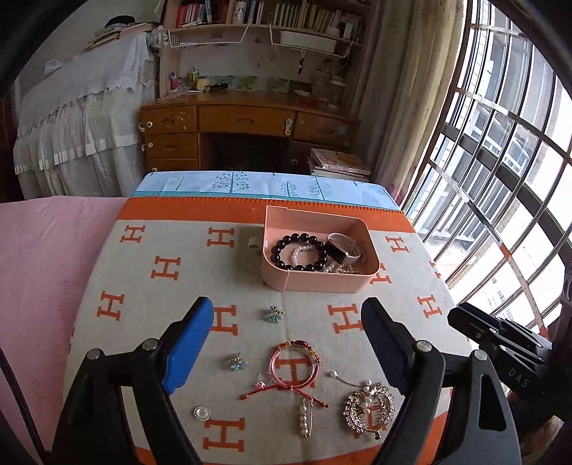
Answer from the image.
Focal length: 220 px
| the point at (223, 187) observed depth | 46.7 cm |
| distance between the pink tray @ (322, 283) and the point at (260, 276) | 9.0 cm |
| depth of the pink tray @ (322, 283) | 29.8 cm |
| line length the orange-and-cream H-patterned blanket @ (172, 272) to the point at (295, 192) | 31.6 cm |
| proximity winner the point at (217, 172) vs the orange-and-cream H-patterned blanket @ (172, 272) | the orange-and-cream H-patterned blanket @ (172, 272) |
| which farther the point at (322, 73) or the point at (295, 192) | the point at (322, 73) |
| the point at (345, 308) z distance from camera | 30.1 cm |
